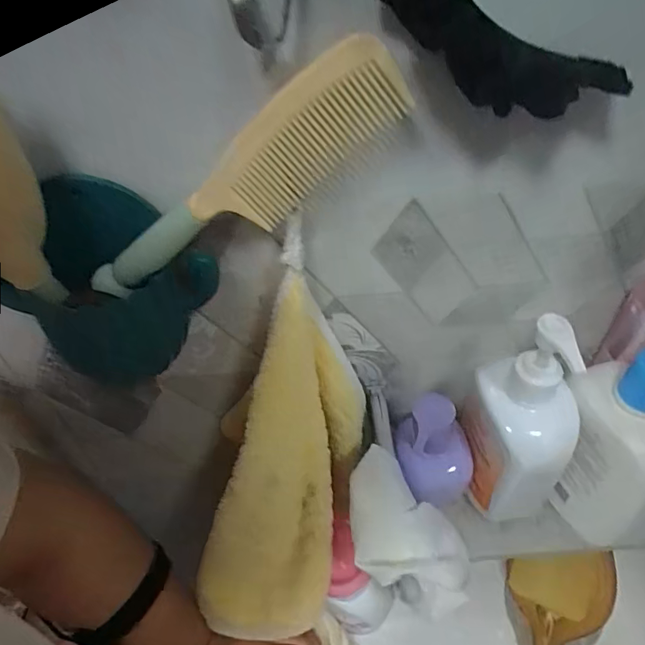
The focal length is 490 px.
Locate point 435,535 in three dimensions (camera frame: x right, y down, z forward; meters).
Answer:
(0.077, 0.145, 0.331)

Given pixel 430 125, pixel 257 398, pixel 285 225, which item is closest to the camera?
pixel 430 125

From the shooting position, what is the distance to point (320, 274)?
0.322 meters

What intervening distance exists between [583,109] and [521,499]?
0.272 m

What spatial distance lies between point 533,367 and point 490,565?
290 millimetres

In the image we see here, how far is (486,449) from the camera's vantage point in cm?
35.1

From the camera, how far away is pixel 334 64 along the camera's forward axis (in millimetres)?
214

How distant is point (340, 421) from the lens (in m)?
0.369

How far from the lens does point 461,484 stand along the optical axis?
384 mm

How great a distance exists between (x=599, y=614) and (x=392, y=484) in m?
0.254

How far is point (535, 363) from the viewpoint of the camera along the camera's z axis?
309 mm

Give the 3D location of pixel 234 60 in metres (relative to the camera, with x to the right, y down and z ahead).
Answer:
(-0.042, -0.127, 0.235)

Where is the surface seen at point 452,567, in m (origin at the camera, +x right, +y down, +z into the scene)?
(0.089, 0.169, 0.335)

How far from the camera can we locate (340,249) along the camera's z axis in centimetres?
30.4

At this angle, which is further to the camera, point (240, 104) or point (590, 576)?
point (590, 576)

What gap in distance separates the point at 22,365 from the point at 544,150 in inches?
15.22

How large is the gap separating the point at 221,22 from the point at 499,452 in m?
0.309

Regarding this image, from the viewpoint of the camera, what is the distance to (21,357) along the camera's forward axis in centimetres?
36.6

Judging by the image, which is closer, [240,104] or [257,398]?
[240,104]

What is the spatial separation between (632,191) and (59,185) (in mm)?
325

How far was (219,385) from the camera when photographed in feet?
1.312

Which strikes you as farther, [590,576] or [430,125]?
[590,576]

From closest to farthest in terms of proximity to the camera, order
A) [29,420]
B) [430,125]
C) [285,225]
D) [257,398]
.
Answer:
[430,125] < [285,225] < [257,398] < [29,420]
